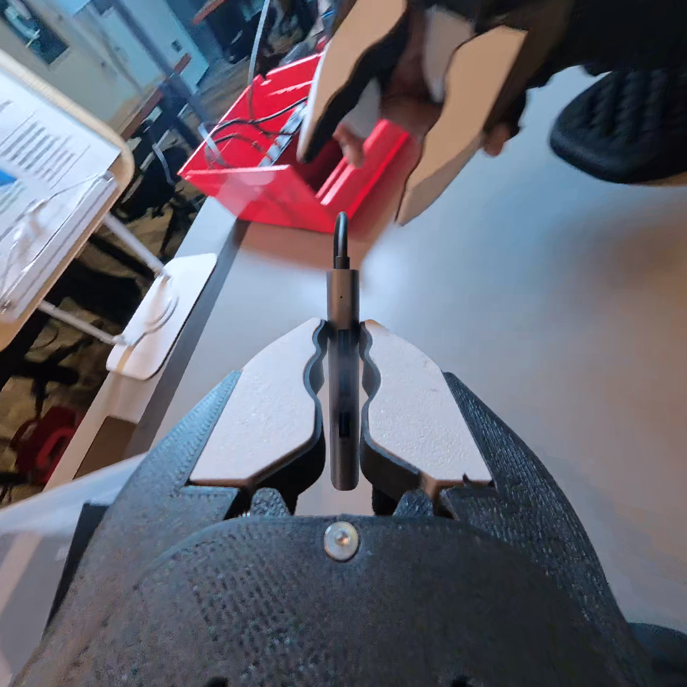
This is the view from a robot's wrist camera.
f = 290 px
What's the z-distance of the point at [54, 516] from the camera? The point at [54, 516] sits about 25.7 cm away.
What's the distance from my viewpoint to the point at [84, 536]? It's about 22.4 cm away.
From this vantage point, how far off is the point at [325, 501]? It's 22.8 cm away.
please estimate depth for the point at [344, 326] Looks like 13.0 cm.
